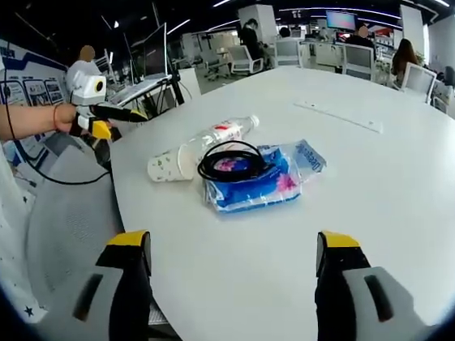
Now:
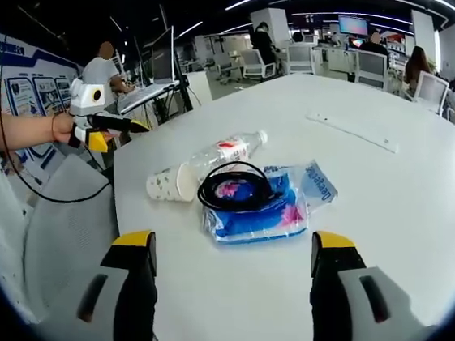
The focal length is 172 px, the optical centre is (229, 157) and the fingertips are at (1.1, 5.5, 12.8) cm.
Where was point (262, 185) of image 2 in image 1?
[256, 160]
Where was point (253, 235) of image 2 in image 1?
[252, 202]
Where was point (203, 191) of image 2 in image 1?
[203, 166]
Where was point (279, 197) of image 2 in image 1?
[273, 167]
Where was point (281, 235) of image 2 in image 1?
[278, 200]
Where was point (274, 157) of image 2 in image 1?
[266, 138]
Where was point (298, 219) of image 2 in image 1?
[292, 185]
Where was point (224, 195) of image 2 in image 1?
[222, 170]
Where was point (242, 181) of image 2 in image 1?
[238, 159]
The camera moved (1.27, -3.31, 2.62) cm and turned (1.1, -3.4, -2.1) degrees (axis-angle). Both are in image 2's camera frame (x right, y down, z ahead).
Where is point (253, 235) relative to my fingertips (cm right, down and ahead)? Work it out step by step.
Match in image 1: (252, 202)
Lens distortion: too large to triangulate
Depth by eye ≈ 21.0 cm
Right of the camera ≈ 3.2 cm
Down from the camera ≈ 10.5 cm
Offset = (right, down, depth) − fingertips = (3.2, 10.5, 21.0) − (1.1, 5.5, 12.8) = (2.1, 5.0, 8.2) cm
Between the fingers? no
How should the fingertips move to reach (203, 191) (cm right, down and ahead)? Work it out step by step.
Match in image 1: (203, 166)
Lens distortion: small
Without the rotation = (203, 166) rotated by (-1.1, 3.4, 2.1) degrees = (213, 168)
Disparity in y = 168 − 191 = -23 px
Pixels from centre = 168 − 157 = 11 px
Depth = (focal length × move down − pixels from centre × move ahead) ÷ disparity = (172 × (-3.31) − 11 × 2.62) ÷ (-23) = (-569.32 − 28.82) ÷ (-23) = -598.14 ÷ (-23) = 26.0 cm
Right of the camera ≈ -4.0 cm
Down from the camera ≈ 5.4 cm
Offset = (right, down, depth) − fingertips = (-4.0, 5.4, 26.0) − (1.1, 5.5, 12.8) = (-5.1, -0.1, 13.2) cm
Between the fingers? no
